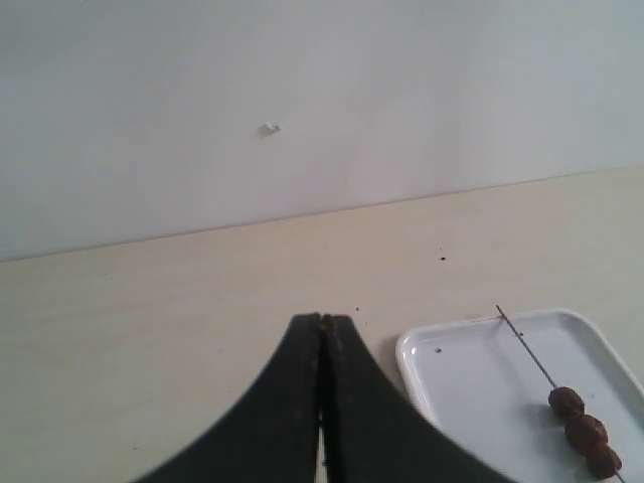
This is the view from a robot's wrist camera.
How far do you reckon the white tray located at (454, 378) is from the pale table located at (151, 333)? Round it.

29 centimeters.

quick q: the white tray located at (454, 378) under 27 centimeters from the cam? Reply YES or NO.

NO.

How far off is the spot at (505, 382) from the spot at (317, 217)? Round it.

29 centimeters.

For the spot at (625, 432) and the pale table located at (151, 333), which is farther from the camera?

The pale table located at (151, 333).

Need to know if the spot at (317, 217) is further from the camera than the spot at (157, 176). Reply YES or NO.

YES.

